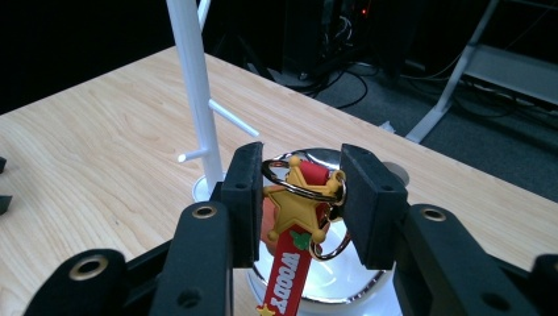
Q: Which one is more distant from the lens: the keychain seen at [294, 217] or the surface at [506, 138]?
A: The surface at [506, 138].
Q: Which sits further from the lens, the surface at [66, 115] or the surface at [357, 28]?
A: The surface at [357, 28].
Q: If you measured straight from the surface at [62, 77] to the keychain seen at [294, 217] with a ruler, what would you get in metres?
A: 0.98 m.
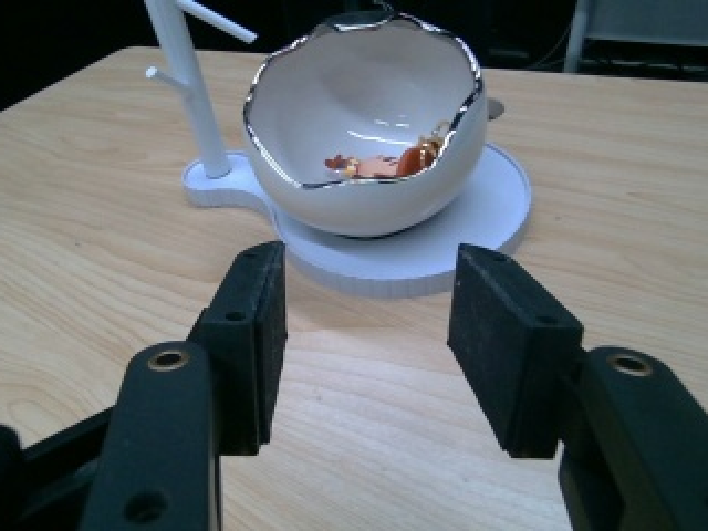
Q: Which one is more distant from the lens: the surface at [496, 467] or the bowl seen at [366, 133]?
A: The bowl seen at [366, 133].
Q: Which sits further from the lens, the surface at [313, 421] or the surface at [556, 425]?
A: The surface at [313, 421].
Q: If you measured straight from the surface at [313, 421] to the bowl seen at [366, 133] with a ruler, what would you get in metres?
A: 0.19 m.
